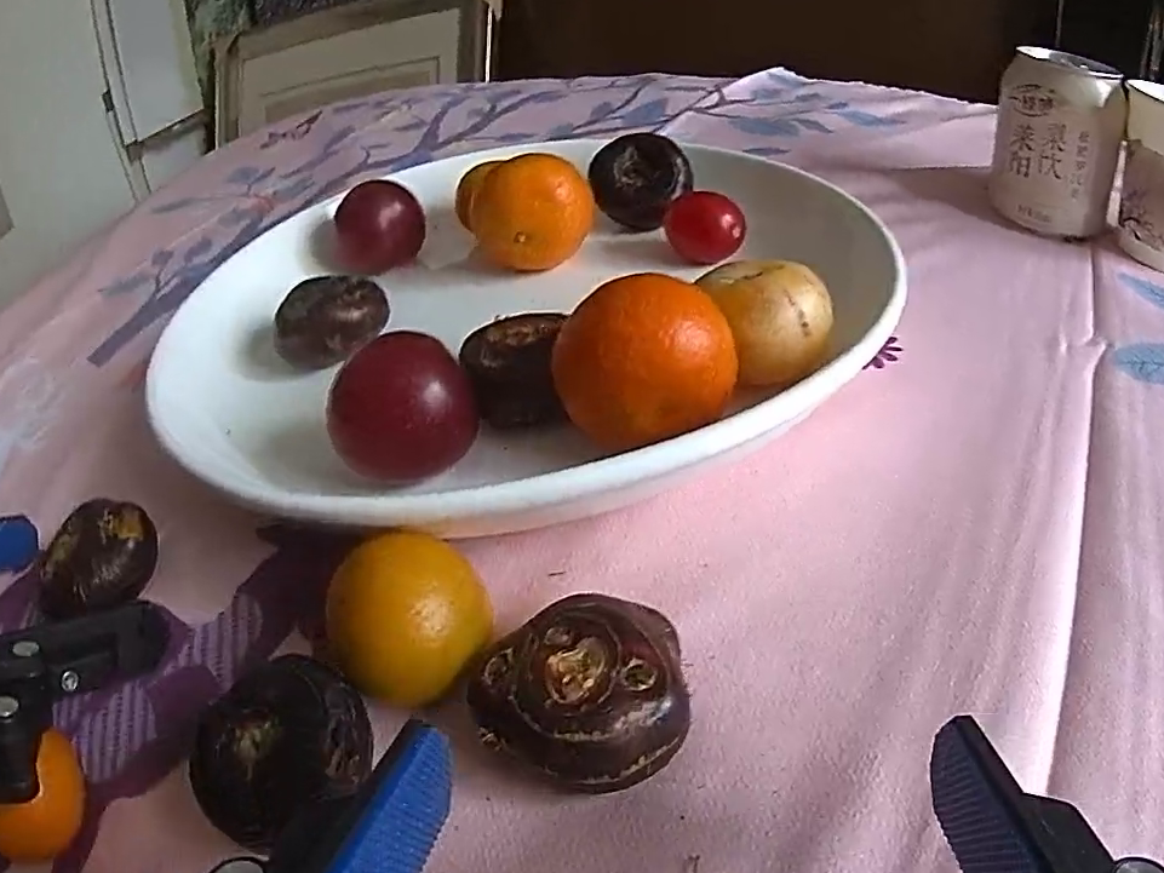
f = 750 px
Looking at the chestnut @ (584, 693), would the white plate @ (235, 414) have to come closer to the camera or go farther from it to end up there?
Closer.
As seen in the frame, should the white plate @ (235, 414) be carried up or down to reach the chestnut?
Down.
The chestnut stays put; if you carried the white plate @ (235, 414) there, would you move it right or left across the image?
Right.
From the camera's view, compared with the white plate @ (235, 414), is the cherry tomato @ (705, 229) right or left?
Right.
Looking at the gripper camera image, is the chestnut wider than 8 cm? Reply YES or NO.
NO.
To place the cherry tomato @ (705, 229) at the white plate @ (235, 414), would a person move it down or up in the picture?
Down.
Camera-relative depth: does the chestnut move closer or farther to get to the cherry tomato @ (705, 229)?
Farther.
